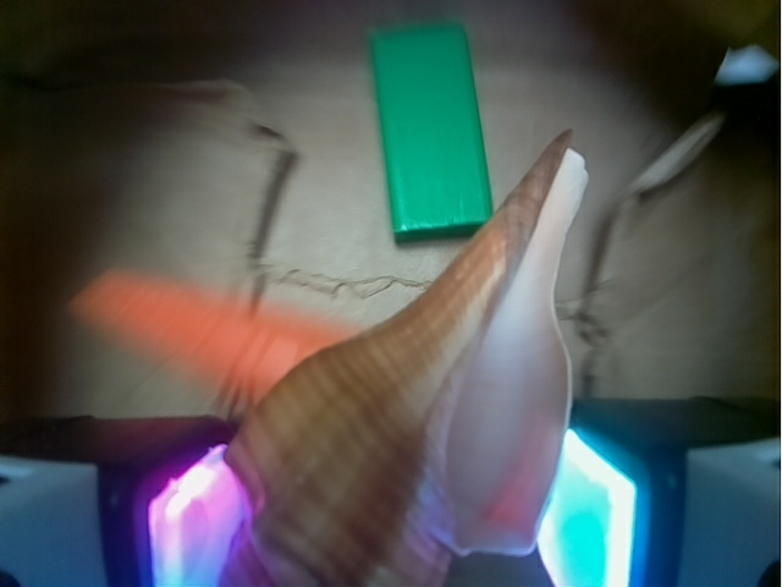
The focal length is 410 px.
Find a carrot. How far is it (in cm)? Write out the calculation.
Position in the image: (197, 323)
Edge pixels: (198, 374), (219, 292)
Apparent size = √((219 - 198)² + (374 - 292)²) = 85 px
True size ≈ 2.7 cm
Distance from the camera = focal length × true size / apparent size = 410 × 2.7 / 85 = 13.0 cm
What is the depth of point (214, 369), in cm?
12.7
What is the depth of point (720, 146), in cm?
12.3
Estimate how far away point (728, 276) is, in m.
0.125
